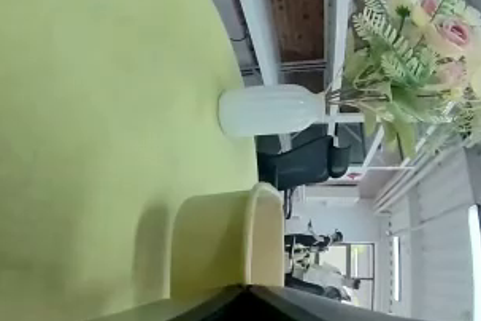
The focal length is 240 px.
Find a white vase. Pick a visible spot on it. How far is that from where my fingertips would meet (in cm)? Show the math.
Where the fingertips would meet: pixel (257, 285), depth: about 11.0 cm
White vase: pixel (265, 108), depth: about 27.8 cm
Ahead = object depth - fingertip depth = 27.8 - 11.0 = 16.8 cm
Right of the fingertips: about 2.1 cm
Down from the fingertips: about -13.1 cm
Distance = sqrt(ahead^2 + right^2 + down^2) = sqrt(16.8^2 + 2.1^2 + (-13.1)^2) = 21.4 cm
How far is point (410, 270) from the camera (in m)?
3.754
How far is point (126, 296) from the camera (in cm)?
14.3
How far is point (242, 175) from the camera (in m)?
0.397
